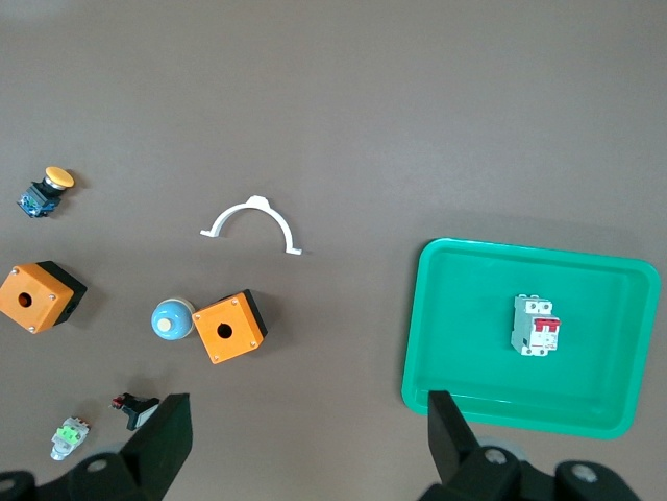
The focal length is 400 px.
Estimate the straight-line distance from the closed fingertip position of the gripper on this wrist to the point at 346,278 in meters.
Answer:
0.446

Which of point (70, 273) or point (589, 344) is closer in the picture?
point (589, 344)

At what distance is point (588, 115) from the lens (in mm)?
560

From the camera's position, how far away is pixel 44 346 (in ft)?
2.142

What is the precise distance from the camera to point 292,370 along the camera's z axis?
630 mm

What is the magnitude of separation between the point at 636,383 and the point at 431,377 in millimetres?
285

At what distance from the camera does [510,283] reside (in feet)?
1.944

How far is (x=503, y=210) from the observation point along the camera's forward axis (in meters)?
0.583

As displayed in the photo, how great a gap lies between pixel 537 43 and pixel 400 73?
0.629ft

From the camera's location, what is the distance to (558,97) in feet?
1.839

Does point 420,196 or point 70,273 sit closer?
point 420,196

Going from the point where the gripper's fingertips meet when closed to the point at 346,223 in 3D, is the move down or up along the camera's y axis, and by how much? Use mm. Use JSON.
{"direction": "up", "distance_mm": 102}

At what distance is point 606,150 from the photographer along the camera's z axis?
0.564 meters

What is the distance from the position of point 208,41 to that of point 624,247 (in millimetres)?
674

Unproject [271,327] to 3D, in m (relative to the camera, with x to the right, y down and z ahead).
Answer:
(-0.100, 0.116, 0.624)

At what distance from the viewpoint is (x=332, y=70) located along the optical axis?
1.893ft

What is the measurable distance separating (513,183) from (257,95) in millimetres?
391

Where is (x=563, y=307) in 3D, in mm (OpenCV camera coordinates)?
(335, 81, 591)

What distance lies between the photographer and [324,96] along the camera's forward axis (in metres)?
0.582

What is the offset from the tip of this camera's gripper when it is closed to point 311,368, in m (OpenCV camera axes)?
(-0.028, 0.122, 0.464)

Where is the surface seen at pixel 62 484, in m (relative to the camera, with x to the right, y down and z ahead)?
(-0.070, 0.059, 0.102)

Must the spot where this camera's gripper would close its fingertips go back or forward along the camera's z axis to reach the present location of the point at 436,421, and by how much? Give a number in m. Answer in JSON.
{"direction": "back", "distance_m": 0.029}

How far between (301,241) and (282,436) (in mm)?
315

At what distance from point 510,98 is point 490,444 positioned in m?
0.517

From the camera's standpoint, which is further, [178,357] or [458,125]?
[178,357]
